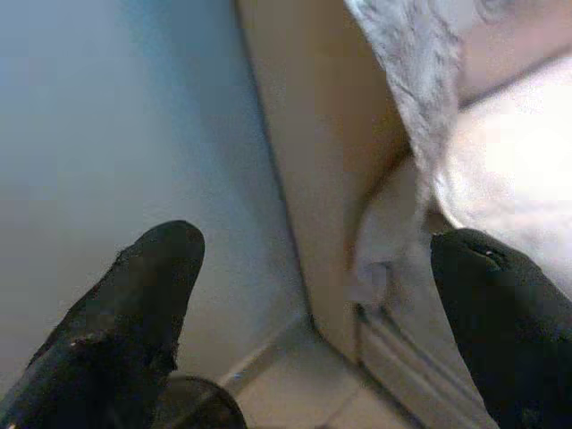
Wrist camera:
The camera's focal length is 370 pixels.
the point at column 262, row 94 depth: 0.41 m
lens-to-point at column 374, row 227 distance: 0.37 m
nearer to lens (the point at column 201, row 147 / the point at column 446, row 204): The point at column 446, row 204
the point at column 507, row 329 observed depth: 0.07 m
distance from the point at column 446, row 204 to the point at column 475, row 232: 0.30 m
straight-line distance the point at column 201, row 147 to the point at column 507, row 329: 0.42 m
